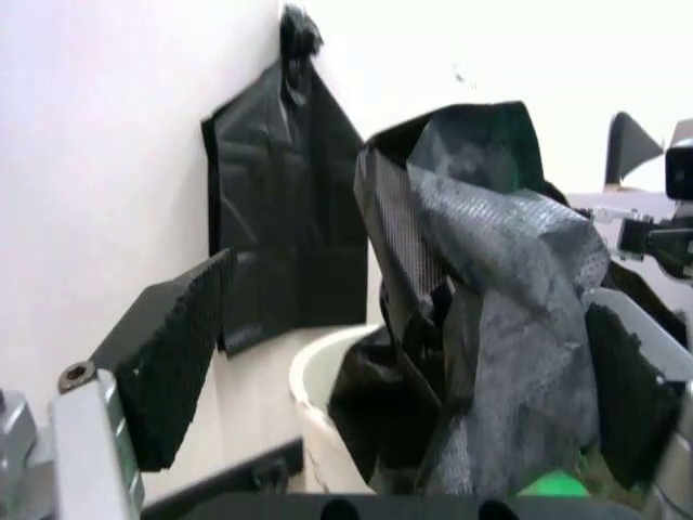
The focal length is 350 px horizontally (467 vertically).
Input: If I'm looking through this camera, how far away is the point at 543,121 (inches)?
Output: approx. 51.2 in
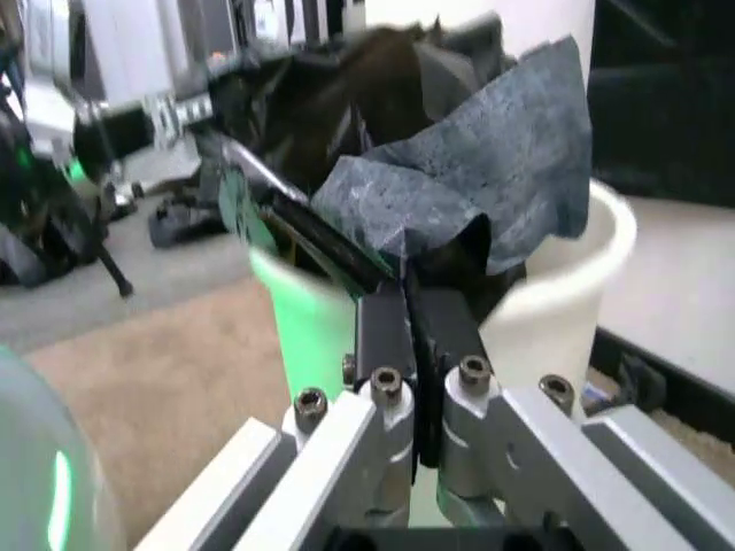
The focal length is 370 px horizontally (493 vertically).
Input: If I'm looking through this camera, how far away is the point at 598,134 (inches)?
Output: approx. 18.6 in
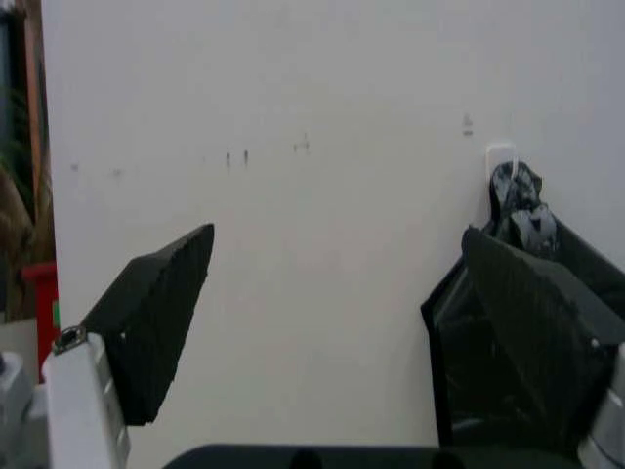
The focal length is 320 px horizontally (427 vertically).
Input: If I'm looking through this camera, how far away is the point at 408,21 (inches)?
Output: approx. 21.7 in
